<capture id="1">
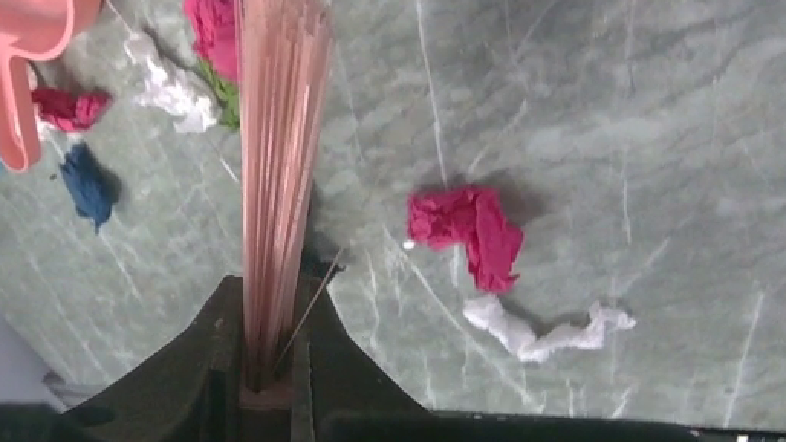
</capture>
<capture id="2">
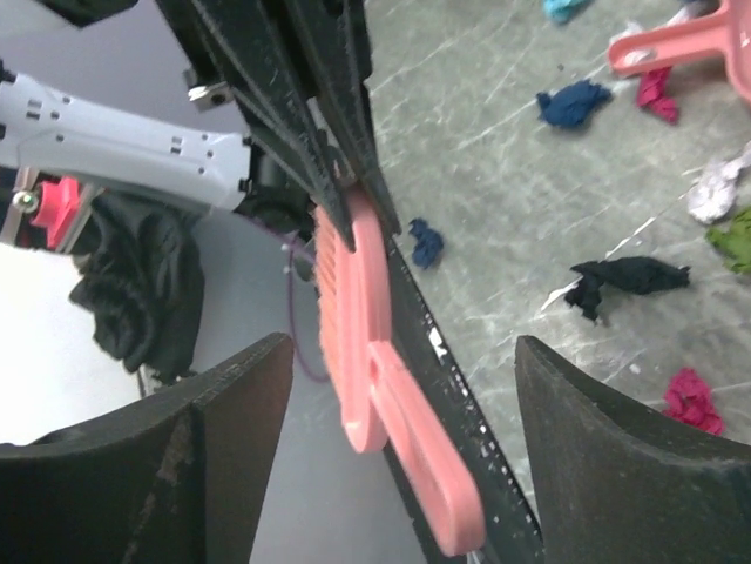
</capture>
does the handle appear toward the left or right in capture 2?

Right.

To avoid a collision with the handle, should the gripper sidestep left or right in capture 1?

Right.

